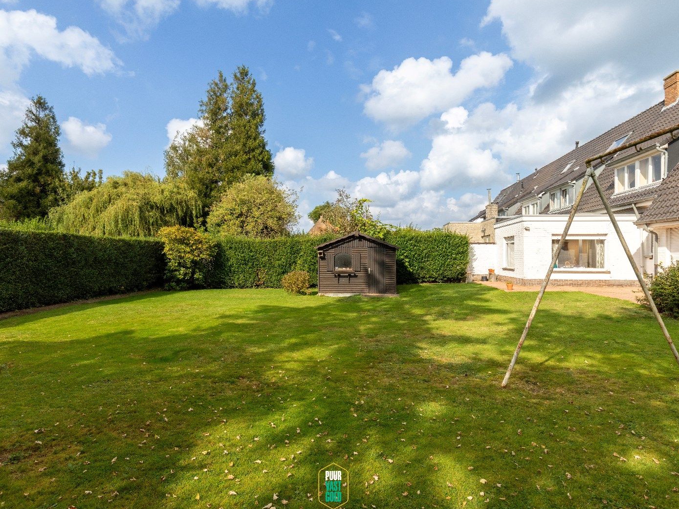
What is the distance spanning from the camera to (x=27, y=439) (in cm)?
395

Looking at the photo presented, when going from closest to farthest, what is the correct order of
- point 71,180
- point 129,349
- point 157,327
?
1. point 129,349
2. point 157,327
3. point 71,180

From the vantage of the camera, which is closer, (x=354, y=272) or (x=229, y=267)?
(x=354, y=272)

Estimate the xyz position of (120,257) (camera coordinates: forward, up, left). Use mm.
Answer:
(18193, -156, 10709)

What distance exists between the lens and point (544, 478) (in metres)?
3.40

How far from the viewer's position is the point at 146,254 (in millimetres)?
20120

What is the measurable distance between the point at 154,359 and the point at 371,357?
13.5 ft

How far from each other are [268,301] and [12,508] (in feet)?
42.9

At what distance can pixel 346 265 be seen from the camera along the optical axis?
17.6 metres

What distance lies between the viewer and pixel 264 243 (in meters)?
22.8

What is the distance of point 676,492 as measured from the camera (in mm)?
3204

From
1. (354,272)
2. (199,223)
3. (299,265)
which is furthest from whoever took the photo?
(199,223)

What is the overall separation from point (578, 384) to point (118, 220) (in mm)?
24837

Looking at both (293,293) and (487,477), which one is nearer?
(487,477)

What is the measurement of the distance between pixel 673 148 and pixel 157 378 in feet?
71.8

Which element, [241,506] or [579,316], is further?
[579,316]

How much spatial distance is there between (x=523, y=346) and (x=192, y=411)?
6501 mm

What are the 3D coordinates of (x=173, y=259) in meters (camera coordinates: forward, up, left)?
(20.50, -0.28, 9.11)

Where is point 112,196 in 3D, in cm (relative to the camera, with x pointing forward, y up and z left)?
(2426, 377, 1481)

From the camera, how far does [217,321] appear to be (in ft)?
36.0

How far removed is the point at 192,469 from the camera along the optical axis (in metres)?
3.50

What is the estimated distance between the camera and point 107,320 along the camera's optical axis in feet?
36.6

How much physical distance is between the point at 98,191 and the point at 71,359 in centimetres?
2130
